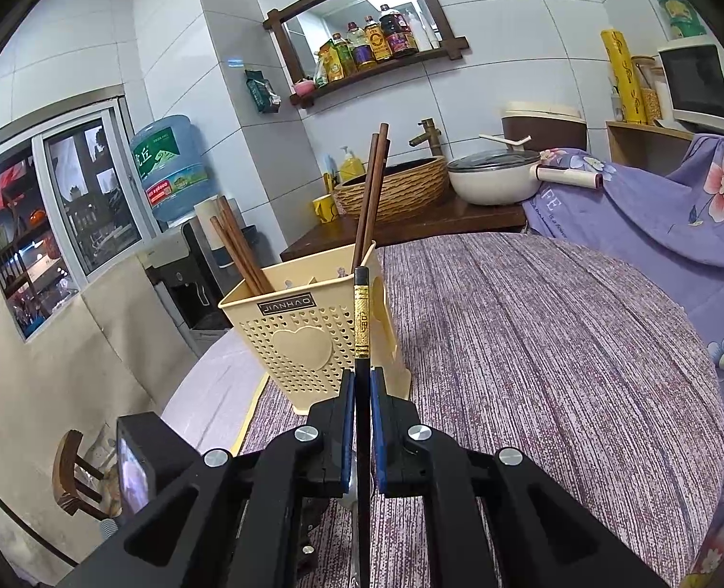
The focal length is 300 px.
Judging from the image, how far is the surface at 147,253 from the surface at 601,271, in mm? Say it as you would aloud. one thousand three hundred sixty millimetres
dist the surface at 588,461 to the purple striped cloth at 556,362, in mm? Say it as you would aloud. one hundred nineteen millimetres
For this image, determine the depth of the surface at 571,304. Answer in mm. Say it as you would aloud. three hundred seven millimetres
